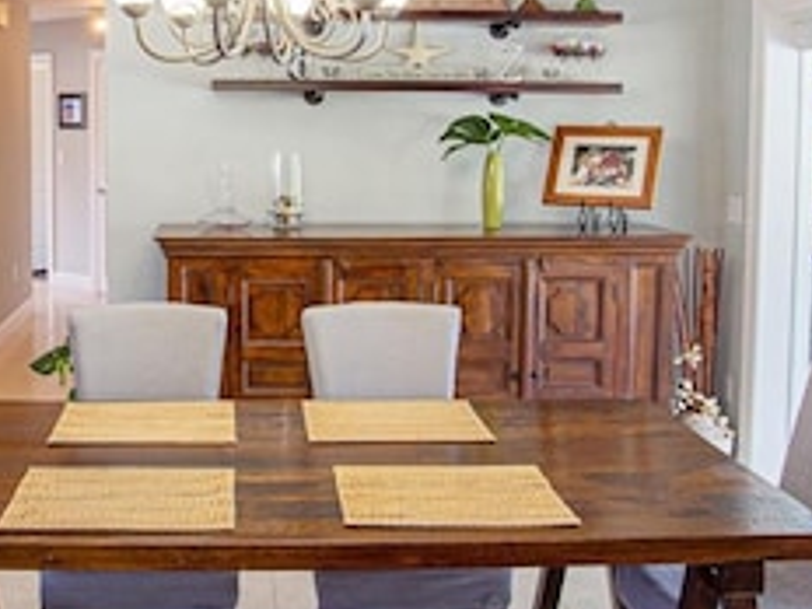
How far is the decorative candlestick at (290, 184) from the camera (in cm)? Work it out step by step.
Edge pixels: (288, 151), (287, 227)
Physical span ≈ 29.8 cm
Apparent span = √((288 - 287)² + (227 - 151)²) = 76 px
Focal length ≈ 1140 px
Distance = focal length × physical span / apparent span = 1140 × 29.8 / 76 = 447.0 cm
